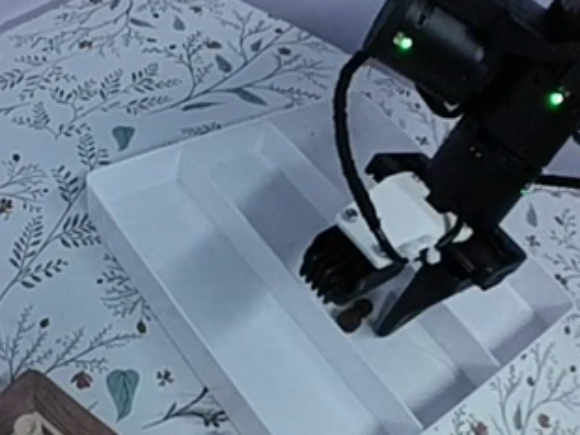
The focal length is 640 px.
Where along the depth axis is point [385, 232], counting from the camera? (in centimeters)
34.7
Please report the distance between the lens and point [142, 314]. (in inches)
15.4
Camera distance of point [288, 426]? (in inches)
14.2
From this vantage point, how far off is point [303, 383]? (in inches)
15.1
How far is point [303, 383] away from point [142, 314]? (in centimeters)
11.0
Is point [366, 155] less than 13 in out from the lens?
no
